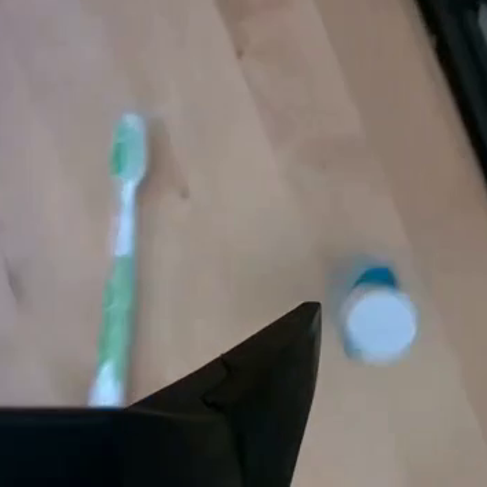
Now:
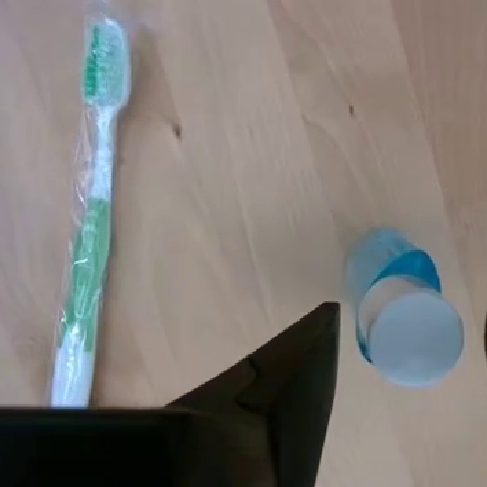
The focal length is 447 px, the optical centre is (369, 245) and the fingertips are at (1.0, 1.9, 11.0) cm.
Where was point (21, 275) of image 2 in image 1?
[61, 324]
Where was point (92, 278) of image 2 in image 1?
[122, 318]
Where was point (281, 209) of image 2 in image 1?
[272, 249]
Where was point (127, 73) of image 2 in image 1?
[144, 154]
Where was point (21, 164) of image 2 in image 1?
[59, 232]
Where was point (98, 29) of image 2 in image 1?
[122, 125]
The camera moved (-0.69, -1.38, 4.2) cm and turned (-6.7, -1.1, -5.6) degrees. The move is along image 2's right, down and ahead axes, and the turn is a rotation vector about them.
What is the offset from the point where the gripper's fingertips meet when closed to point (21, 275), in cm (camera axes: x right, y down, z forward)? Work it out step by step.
In image 1: (61, 324)
Lens distortion: small
With the camera's turn undone = (61, 324) rotated by (6.7, 1.1, 5.6) degrees = (73, 241)
Parallax in x = 73 - 21 = 52 px
Pixels from centre = 73 - 369 = -296 px
Depth = (focal length * move right - pixels from centre * move ahead) / parallax = (447 * (-0.69) - (-296) * 4.2) / 52 = (-308.43 - (-1243.2)) / 52 = 934.77 / 52 = 18.0 cm
Right of the camera ≈ -14.3 cm
Down from the camera ≈ 1.2 cm
Offset = (right, down, depth) - fingertips = (-14.3, 1.2, 18.0) - (1.0, 1.9, 11.0) = (-15.3, -0.7, 7.0) cm
Between the fingers? no
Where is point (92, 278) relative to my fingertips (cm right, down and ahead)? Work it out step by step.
In image 1: (122, 318)
Lens distortion: small
With the camera's turn undone = (122, 318) rotated by (6.7, 1.1, 5.6) degrees = (132, 241)
Parallax in x = 132 - 92 = 40 px
Pixels from centre = 132 - 369 = -237 px
Depth = (focal length * move right - pixels from centre * move ahead) / parallax = (447 * (-0.69) - (-237) * 4.2) / 40 = (-308.43 - (-995.4)) / 40 = 686.97 / 40 = 17.2 cm
Right of the camera = (x - centre x) * depth / focal length = (92 - 369) * 17.2 / 447 = -10.7 cm
Down from the camera = (y - centre y) * depth / focal length = (278 - 245) * 17.2 / 447 = 1.3 cm
Offset = (right, down, depth) - fingertips = (-10.7, 1.3, 17.2) - (1.0, 1.9, 11.0) = (-11.7, -0.6, 6.2) cm
Between the fingers? no
